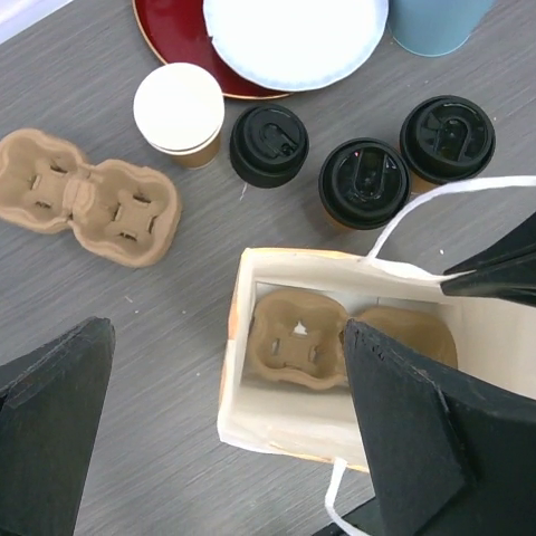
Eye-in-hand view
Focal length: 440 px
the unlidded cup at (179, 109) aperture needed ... 90 mm
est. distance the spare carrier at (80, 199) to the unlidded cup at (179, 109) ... 140 mm
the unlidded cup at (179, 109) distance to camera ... 425 mm
